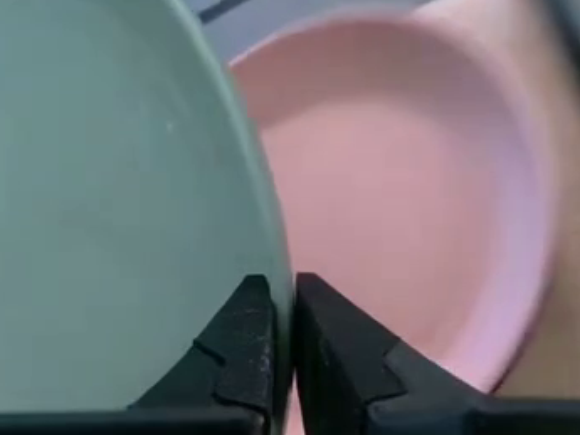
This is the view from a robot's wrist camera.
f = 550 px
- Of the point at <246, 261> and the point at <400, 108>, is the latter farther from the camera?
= yes
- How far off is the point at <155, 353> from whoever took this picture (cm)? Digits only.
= 13.3
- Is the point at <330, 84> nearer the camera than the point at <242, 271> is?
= no
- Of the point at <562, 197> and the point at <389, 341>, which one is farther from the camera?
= point at <562, 197>
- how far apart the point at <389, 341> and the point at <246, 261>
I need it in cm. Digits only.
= 4.5
